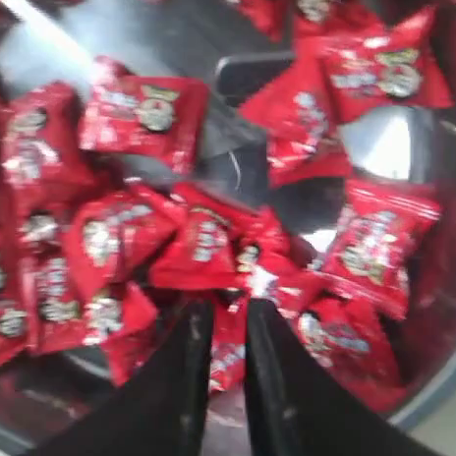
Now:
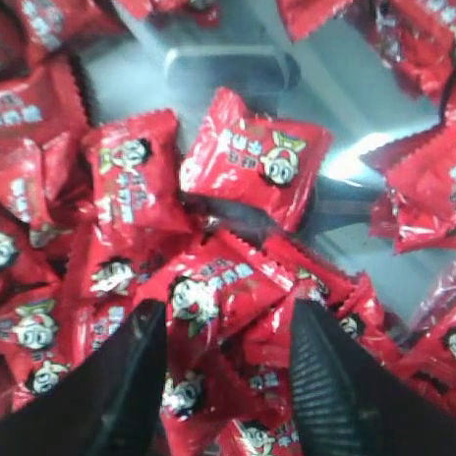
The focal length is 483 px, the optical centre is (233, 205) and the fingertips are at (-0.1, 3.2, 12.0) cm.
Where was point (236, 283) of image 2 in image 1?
[133, 219]
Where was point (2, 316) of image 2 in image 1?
out of view
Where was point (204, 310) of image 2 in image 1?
[108, 243]
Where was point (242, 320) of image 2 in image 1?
[144, 251]
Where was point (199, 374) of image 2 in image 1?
[116, 300]
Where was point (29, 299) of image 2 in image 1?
out of view
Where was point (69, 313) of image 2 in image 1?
[13, 263]
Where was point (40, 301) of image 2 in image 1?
out of view
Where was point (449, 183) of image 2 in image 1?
[299, 110]
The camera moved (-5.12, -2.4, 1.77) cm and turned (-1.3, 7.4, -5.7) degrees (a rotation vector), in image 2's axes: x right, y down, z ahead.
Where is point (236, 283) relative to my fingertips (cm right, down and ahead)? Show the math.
Same point in image 1: (133, 219)
Lens distortion: small
With the camera's turn undone = (133, 219) rotated by (1.3, -7.4, 5.7) degrees = (66, 195)
Shift in x = 66 - 236 = -170 px
Pixels from centre = 66 - 233 = -167 px
Depth = (focal length * move right - pixels from centre * move ahead) / shift = (483 * (-5.12) - (-167) * 1.77) / (-170) = (-2472.96 - (-295.59)) / (-170) = -2177.37 / (-170) = 12.8 cm
Right of the camera = (x - centre x) * depth / focal length = (236 - 233) * 12.8 / 483 = 0.1 cm
Down from the camera = (y - centre y) * depth / focal length = (283 - 205) * 12.8 / 483 = 2.1 cm
From the fingertips = (right, down, depth) - fingertips = (0.1, 2.1, 12.8) - (-0.1, 3.2, 12.0) = (0.2, -1.1, 0.8) cm
Between the fingers? maybe
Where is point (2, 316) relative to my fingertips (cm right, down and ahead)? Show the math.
Same point in image 1: out of view, so can't triangulate
Depth ≈ 13.2 cm
Right of the camera = (x - centre x) * depth / focal length = (2 - 233) * 13.2 / 483 = -6.3 cm
Down from the camera = (y - centre y) * depth / focal length = (316 - 205) * 13.2 / 483 = 3.0 cm
From the fingertips = (right, down, depth) - fingertips = (-6.3, 3.0, 13.2) - (-0.1, 3.2, 12.0) = (-6.2, -0.2, 1.2) cm
Between the fingers? no
